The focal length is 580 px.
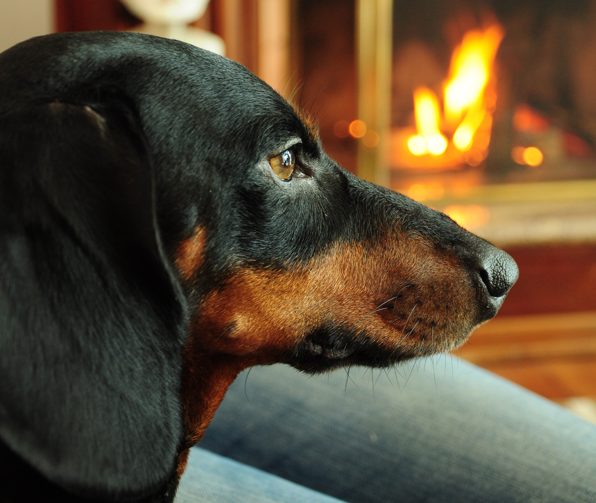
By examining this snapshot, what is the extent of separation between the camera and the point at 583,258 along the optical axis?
259 cm

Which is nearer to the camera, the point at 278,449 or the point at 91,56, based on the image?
the point at 91,56

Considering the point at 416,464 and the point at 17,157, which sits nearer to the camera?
the point at 17,157

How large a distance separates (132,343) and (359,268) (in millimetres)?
357

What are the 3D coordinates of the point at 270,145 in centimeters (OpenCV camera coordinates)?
(-4, -14, 77)

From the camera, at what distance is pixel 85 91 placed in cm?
66

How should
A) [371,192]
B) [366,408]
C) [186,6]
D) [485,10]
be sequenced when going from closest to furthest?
1. [371,192]
2. [366,408]
3. [186,6]
4. [485,10]

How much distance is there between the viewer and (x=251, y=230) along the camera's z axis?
77 centimetres

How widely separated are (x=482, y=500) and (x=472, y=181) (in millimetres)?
1979

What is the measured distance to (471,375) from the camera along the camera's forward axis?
1.19m

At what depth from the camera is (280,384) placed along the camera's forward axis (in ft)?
3.86

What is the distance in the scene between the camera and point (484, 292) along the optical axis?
2.79 feet

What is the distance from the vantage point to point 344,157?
2.58 m

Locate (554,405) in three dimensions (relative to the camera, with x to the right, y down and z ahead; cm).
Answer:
(51, 31, 116)

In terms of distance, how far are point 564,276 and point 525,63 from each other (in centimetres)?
99

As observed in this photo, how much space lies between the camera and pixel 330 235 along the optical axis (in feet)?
2.79

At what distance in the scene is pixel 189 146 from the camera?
2.29 feet

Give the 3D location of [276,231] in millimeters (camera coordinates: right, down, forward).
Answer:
(-29, -27, 790)

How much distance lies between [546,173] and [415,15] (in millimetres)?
964

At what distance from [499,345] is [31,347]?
2353mm

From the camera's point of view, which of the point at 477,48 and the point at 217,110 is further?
the point at 477,48

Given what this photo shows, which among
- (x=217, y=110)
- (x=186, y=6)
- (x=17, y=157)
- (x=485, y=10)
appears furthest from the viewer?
(x=485, y=10)

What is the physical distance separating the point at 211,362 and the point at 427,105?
213 cm
